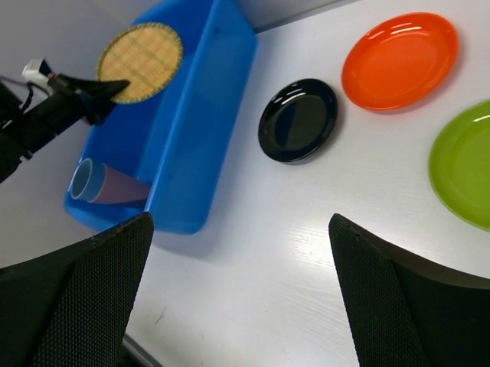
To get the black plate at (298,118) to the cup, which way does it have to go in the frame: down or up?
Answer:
Down
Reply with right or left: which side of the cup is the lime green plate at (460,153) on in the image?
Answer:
Right
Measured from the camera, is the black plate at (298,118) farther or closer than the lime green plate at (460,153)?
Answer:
Farther
